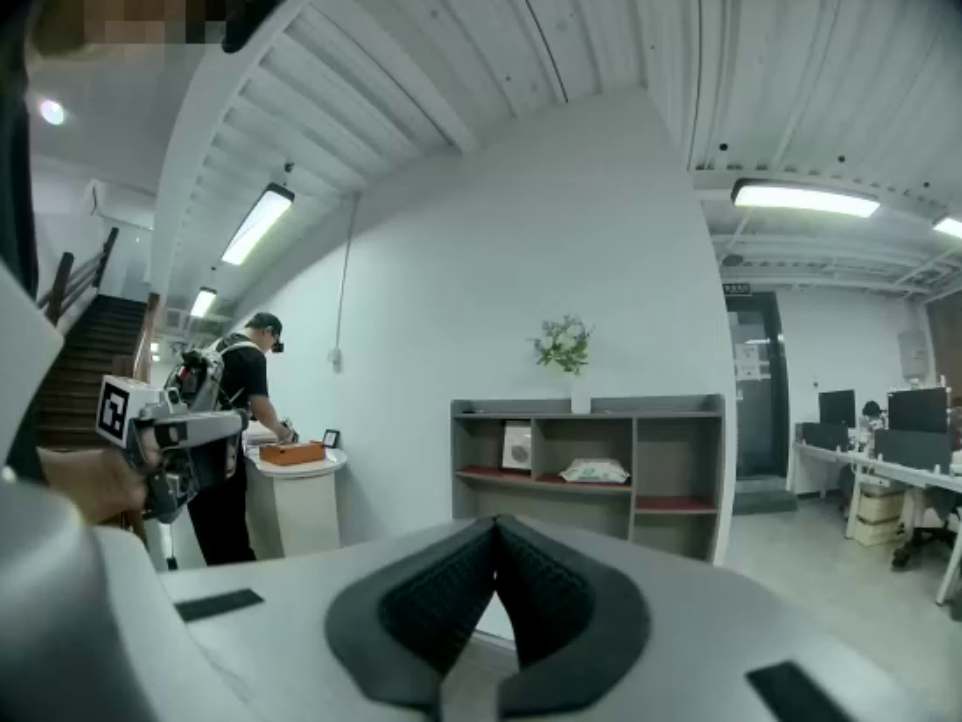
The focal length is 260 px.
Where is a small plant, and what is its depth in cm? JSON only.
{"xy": [563, 346], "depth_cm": 78.6}
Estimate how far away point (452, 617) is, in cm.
7.2
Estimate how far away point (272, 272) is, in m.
2.339
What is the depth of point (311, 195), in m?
1.569
